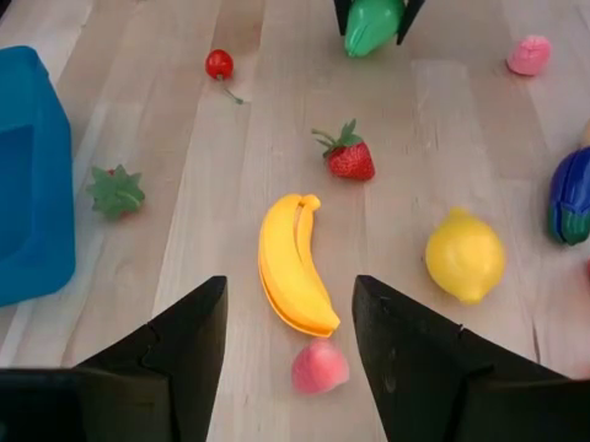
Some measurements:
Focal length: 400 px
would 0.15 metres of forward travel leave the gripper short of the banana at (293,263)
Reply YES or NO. NO
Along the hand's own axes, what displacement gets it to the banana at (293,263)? right by 0.011 metres, down by 0.047 metres, forward by 0.118 metres
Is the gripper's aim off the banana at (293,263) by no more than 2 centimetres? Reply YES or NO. NO
